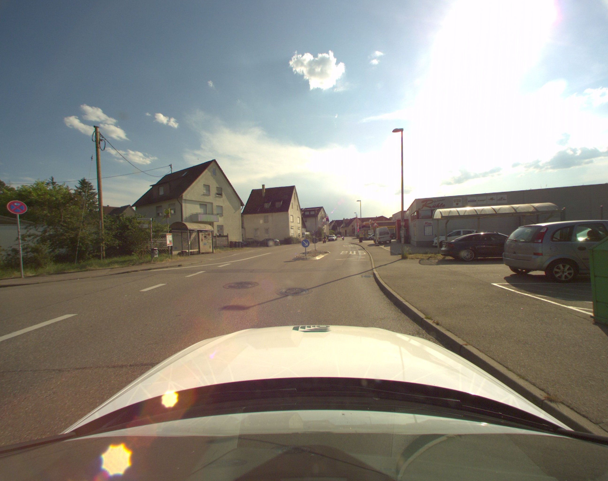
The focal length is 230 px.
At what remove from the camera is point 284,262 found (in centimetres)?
1415

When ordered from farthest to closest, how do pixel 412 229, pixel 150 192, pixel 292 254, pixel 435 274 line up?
pixel 150 192 → pixel 412 229 → pixel 292 254 → pixel 435 274

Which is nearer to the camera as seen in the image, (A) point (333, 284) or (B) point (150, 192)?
(A) point (333, 284)

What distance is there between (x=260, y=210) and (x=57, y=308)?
1716 inches

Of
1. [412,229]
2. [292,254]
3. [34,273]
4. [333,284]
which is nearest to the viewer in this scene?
[333,284]

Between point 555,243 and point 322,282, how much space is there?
649 cm

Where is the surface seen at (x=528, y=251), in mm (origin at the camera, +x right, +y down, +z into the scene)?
(6168, 346, 6379)

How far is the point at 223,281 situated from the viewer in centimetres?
851

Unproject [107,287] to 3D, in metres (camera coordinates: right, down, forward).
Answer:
(-6.82, 1.62, 7.74)

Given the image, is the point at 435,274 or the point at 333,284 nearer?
the point at 333,284

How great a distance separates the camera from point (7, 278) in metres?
10.4

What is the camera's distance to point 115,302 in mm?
5931

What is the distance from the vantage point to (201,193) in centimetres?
2936

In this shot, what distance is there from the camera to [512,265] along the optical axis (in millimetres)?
6895

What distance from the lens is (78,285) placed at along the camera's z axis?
8628 millimetres

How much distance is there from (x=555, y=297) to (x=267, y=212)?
45378 mm

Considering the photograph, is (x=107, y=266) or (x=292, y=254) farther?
(x=292, y=254)

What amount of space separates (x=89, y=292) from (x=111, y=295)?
126cm

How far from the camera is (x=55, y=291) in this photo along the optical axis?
760 cm

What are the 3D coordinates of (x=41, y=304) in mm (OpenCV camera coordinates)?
(-6959, 1673, 5931)

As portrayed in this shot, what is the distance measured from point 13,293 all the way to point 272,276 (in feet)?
28.2

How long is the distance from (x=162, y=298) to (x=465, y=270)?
10252 mm

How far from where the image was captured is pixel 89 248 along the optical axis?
14.5 meters
